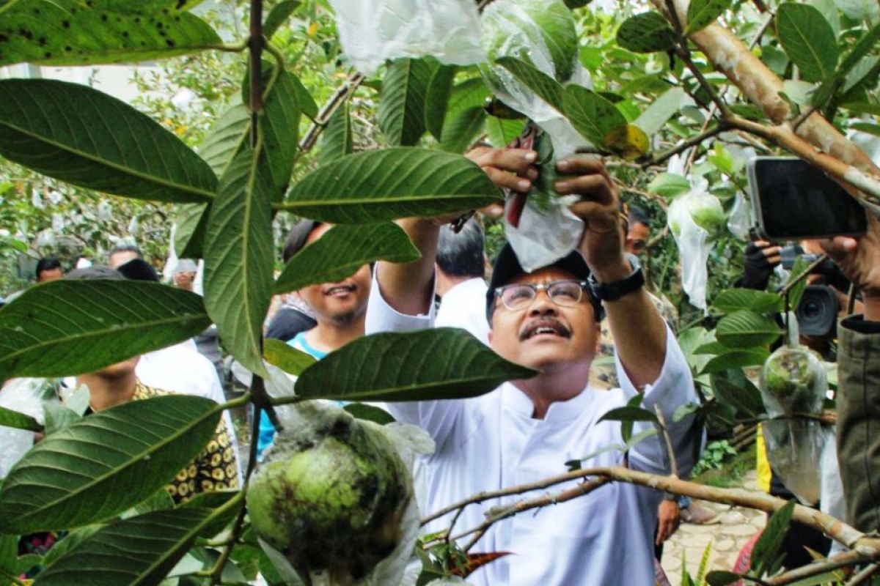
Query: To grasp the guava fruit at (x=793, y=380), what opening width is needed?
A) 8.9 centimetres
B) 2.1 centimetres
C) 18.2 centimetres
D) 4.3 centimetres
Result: A
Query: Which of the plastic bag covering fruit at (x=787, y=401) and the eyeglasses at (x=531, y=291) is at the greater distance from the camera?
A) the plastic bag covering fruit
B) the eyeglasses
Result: B
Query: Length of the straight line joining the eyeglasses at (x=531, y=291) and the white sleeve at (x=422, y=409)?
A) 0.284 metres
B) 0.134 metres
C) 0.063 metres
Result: A
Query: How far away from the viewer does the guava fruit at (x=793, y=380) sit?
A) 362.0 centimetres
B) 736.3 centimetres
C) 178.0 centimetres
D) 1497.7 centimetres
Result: C
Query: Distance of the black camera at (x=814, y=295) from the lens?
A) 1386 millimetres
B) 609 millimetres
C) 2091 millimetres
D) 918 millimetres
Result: C
